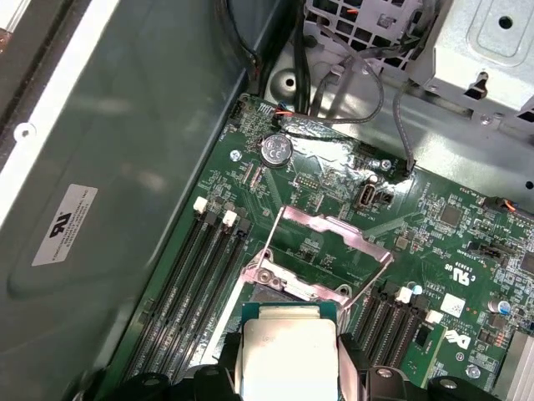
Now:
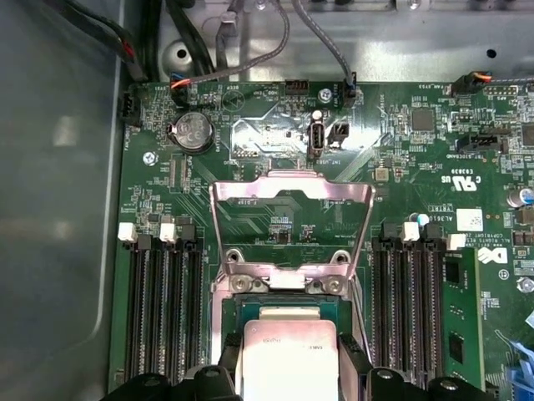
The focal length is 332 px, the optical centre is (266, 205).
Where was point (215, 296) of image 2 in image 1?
[241, 278]
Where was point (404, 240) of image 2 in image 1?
[396, 298]
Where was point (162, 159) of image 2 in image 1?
[244, 159]
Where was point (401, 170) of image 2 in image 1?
[418, 246]
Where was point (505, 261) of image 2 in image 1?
[465, 347]
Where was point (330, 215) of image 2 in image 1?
[350, 256]
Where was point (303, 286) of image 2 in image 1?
[308, 299]
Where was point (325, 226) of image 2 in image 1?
[343, 262]
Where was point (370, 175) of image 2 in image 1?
[393, 239]
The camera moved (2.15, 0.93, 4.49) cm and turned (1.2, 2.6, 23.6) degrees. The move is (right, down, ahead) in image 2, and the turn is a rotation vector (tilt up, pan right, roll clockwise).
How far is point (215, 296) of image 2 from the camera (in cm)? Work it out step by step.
In image 1: (241, 278)
Lens distortion: small
Corrected for the turn = (241, 278) rotated by (-1.2, -2.6, -23.6) degrees = (259, 292)
Shift in x = 259 - 215 = 44 px
Pixels from centre = 259 - 266 = -7 px
Depth = (focal length · move right - pixels from centre · move ahead) / shift = (332 · 2.15 - (-7) · 4.49) / 44 = (713.8 - (-31.43)) / 44 = 745.23 / 44 = 16.9 cm
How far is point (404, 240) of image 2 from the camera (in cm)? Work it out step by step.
In image 1: (396, 298)
Lens distortion: small
Corrected for the turn = (396, 298) rotated by (-1.2, -2.6, -23.6) degrees = (407, 247)
Shift in y = 247 - 240 = 7 px, too small to triangulate
Depth by eye ≈ 15.4 cm
